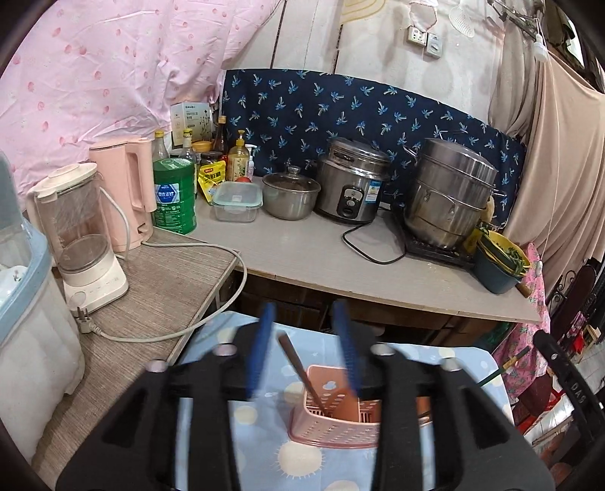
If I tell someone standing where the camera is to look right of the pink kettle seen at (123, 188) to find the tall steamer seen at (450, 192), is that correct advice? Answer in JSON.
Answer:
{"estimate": "yes"}
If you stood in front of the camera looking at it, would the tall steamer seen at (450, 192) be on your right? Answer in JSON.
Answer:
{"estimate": "no"}
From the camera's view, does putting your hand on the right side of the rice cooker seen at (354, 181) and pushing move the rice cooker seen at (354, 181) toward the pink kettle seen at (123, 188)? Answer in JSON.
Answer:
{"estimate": "yes"}
